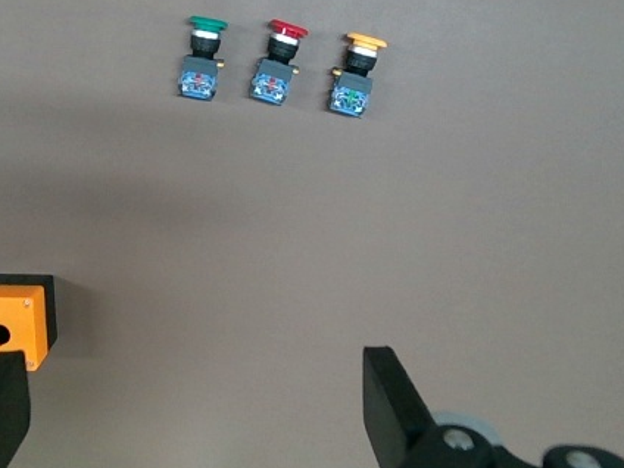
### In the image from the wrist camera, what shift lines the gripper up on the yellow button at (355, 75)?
Right 0.132 m, up 0.087 m

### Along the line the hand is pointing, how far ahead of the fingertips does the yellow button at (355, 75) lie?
About 0.394 m

